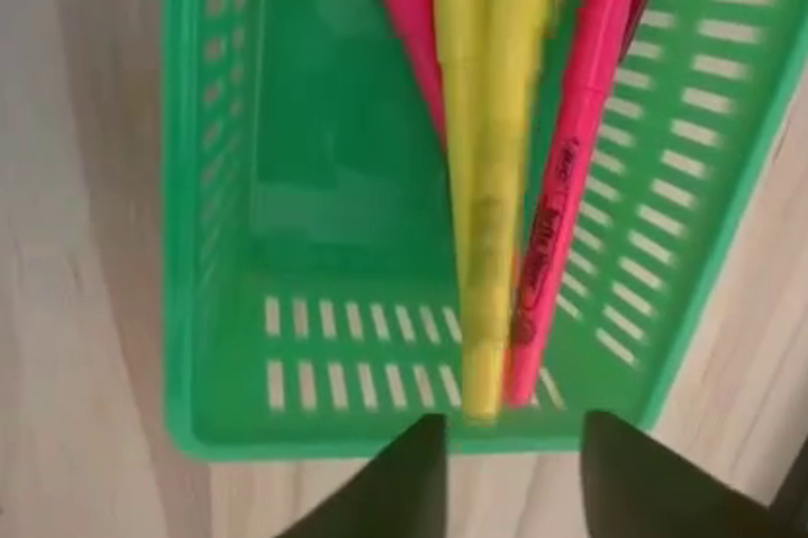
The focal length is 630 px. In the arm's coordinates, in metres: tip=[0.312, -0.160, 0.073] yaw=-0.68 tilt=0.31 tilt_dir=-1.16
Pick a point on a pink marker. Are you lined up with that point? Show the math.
Pink marker: pixel (570, 193)
Where the gripper would land: (414, 262)
Gap right in the image ~ 0.030 m
Gap up in the image ~ 0.027 m
Image right, in the arm's axes = (cos(yaw), sin(yaw)) = (cos(-0.68), sin(-0.68)) = (0.778, -0.629)
Image up, in the arm's axes = (-sin(yaw), cos(yaw)) = (0.629, 0.778)
Move = gap right * image right + gap up * image up = 0.030 * (0.778, -0.629) + 0.027 * (0.629, 0.778) = (0.040, 0.002) m
New position = tip + move = (0.312, -0.160) + (0.040, 0.002) = (0.352, -0.158) m
Length of the move = sqrt(0.040**2 + 0.002**2) = 0.040 m
Lined up (within 0.02 m)? 0.040 >= 0.02, so no
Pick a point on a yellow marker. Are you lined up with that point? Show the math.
Yellow marker: pixel (492, 193)
Where the gripper would land: (414, 262)
Gap right in the image ~ 0.009 m
Gap up in the image ~ 0.030 m
Image right, in the arm's axes = (cos(yaw), sin(yaw)) = (cos(-0.68), sin(-0.68)) = (0.778, -0.629)
Image up, in the arm's axes = (-sin(yaw), cos(yaw)) = (0.629, 0.778)
Move = gap right * image right + gap up * image up = 0.009 * (0.778, -0.629) + 0.030 * (0.629, 0.778) = (0.026, 0.018) m
New position = tip + move = (0.312, -0.160) + (0.026, 0.018) = (0.338, -0.142) m
Length of the move = sqrt(0.026**2 + 0.018**2) = 0.032 m
Lined up (within 0.02 m)? 0.032 >= 0.02, so no
